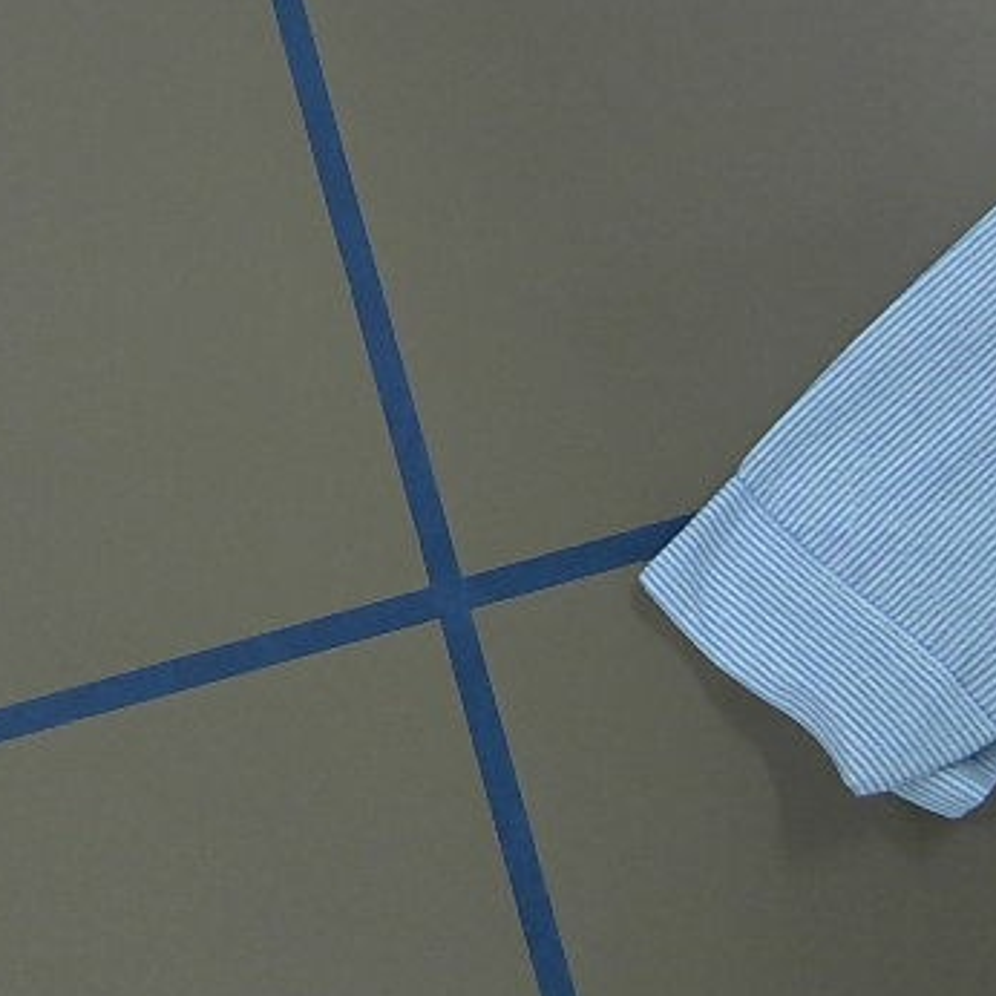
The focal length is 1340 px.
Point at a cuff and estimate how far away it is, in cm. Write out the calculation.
Pixel: (761, 605)
Opposite edges: (684, 530), (941, 766)
Size in pixels = √((941 - 684)² + (766 - 530)²) = 349 px
Actual size ≈ 9.6 cm
Depth = focal length · actual size / size in pixels = 1340 · 9.6 / 349 = 36.9 cm
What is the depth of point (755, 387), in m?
0.415
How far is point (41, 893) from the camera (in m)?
0.401
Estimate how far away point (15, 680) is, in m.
0.411
